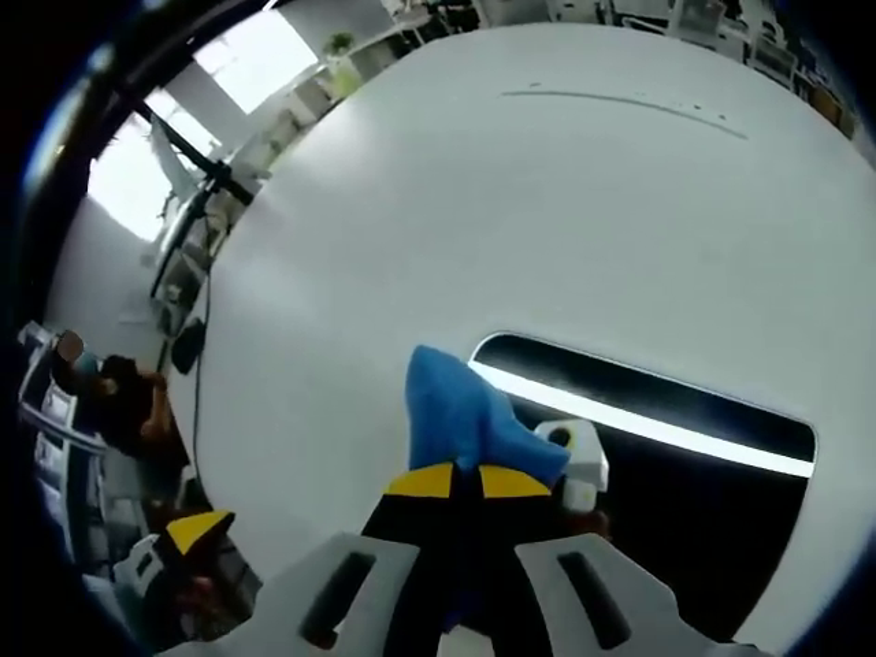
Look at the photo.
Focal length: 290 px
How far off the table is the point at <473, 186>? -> About 0.000 m.
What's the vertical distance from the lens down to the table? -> About 0.146 m.
